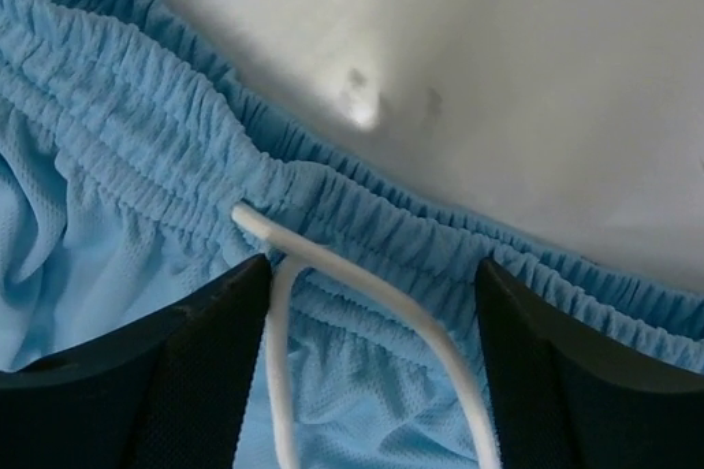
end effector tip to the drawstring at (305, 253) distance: 2 centimetres
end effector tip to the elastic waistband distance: 10 centimetres
